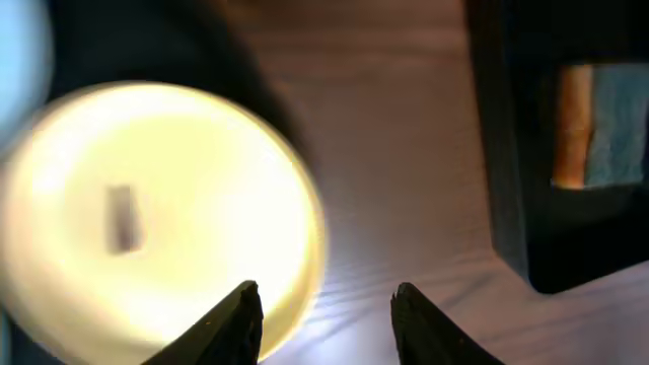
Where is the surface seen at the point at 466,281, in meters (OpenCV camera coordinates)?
(0.115, 0.081, 0.271)

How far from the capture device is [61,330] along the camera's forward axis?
0.660ft

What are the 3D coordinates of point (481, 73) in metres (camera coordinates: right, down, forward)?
(0.109, -0.078, 0.233)

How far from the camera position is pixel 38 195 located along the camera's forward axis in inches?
7.41

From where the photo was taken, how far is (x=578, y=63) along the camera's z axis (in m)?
0.247

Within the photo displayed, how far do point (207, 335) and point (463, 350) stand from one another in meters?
0.048

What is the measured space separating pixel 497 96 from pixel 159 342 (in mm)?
285

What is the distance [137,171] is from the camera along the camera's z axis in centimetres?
19.7

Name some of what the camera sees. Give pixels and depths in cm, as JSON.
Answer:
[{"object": "yellow plate", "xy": [153, 223], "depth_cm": 20.5}]

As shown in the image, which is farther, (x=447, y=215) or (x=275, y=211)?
(x=447, y=215)

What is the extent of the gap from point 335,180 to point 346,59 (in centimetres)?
8.2

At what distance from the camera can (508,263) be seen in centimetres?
24.9

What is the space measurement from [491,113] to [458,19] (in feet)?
0.226

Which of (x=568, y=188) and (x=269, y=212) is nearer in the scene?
(x=269, y=212)

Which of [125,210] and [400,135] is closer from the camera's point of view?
[125,210]

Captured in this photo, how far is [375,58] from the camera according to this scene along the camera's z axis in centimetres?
22.1

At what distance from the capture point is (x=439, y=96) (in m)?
0.235

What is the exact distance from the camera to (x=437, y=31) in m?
0.225
